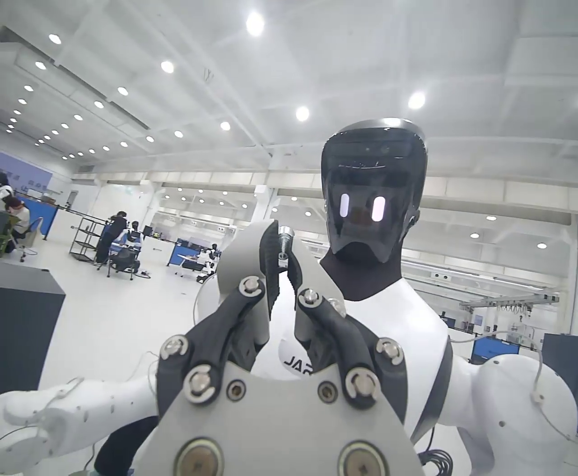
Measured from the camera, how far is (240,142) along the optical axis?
521.5 cm

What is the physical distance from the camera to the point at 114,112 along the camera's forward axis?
16.700 feet

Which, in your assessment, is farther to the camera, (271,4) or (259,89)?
(259,89)

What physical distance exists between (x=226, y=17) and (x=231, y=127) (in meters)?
2.219

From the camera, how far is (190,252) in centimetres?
696.0

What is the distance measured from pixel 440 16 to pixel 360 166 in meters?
3.229

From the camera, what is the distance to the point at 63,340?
6.619 ft

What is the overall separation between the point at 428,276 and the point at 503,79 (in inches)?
184.97

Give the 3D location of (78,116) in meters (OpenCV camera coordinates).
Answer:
(-5.541, -3.400, 5.441)

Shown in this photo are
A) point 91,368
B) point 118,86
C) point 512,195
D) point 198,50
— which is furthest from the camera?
point 118,86

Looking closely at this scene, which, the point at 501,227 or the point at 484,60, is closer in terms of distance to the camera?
the point at 484,60

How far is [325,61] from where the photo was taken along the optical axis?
9.377ft

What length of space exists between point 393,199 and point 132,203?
310.49 inches

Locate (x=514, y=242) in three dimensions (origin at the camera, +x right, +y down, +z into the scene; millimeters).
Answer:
(5366, 29, 4608)

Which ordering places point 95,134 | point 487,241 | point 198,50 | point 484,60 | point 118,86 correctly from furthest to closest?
point 95,134 → point 487,241 → point 118,86 → point 198,50 → point 484,60

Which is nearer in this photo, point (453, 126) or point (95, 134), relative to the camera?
point (453, 126)

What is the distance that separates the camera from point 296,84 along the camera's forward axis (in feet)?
10.859

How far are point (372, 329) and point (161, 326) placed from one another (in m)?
3.675

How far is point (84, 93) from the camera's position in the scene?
4.611 m

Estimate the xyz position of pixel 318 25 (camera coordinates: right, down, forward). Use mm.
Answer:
(444, -2622, 2458)

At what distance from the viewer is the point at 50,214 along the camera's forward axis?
4611mm

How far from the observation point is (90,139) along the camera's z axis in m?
6.323

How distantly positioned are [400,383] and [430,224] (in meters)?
6.200
